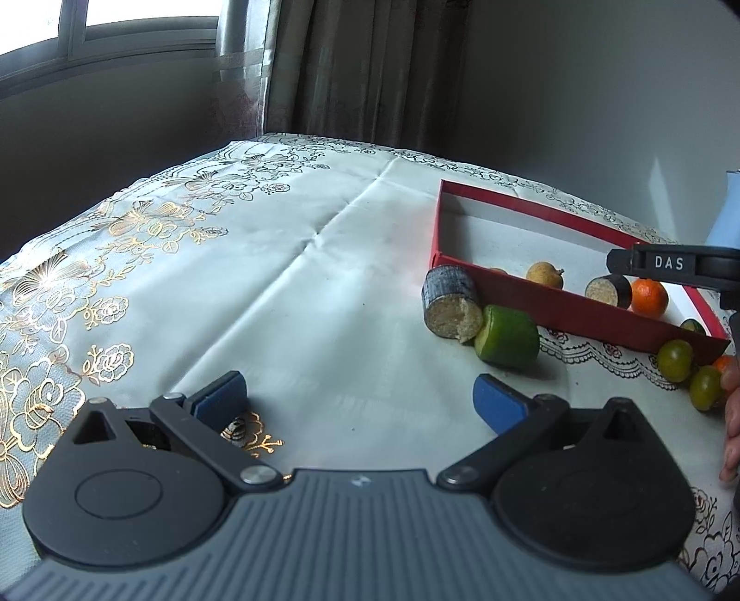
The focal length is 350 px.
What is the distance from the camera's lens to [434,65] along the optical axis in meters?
1.006

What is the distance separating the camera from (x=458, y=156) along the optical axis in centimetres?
126.7

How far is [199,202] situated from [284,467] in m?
0.297

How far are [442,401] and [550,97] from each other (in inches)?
48.90

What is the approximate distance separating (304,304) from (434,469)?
127mm

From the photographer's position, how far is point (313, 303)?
215 mm

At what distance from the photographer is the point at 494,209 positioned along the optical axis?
36.3 centimetres

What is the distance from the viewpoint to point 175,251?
247 mm

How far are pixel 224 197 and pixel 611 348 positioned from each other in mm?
391

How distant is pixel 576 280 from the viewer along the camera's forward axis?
0.285 meters

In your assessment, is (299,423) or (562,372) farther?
(562,372)

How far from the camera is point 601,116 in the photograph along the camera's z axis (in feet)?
2.735

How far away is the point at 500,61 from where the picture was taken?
994 millimetres

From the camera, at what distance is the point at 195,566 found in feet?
0.113

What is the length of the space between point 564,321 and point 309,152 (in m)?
0.454

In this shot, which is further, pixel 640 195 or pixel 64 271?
pixel 640 195

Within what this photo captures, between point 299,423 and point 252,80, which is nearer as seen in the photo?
point 299,423

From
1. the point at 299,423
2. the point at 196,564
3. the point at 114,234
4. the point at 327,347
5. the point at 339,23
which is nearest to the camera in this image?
the point at 196,564

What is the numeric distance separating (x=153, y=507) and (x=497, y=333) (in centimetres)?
17.1

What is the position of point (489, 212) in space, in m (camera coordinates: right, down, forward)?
(0.146, -0.091, 0.365)

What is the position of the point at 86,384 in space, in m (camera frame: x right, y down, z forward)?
(-0.141, 0.047, 0.132)

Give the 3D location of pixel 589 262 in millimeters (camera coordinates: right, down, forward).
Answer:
(255, -33, 321)

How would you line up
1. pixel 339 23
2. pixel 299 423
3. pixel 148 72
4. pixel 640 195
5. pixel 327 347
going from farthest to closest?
pixel 640 195 → pixel 339 23 → pixel 148 72 → pixel 327 347 → pixel 299 423
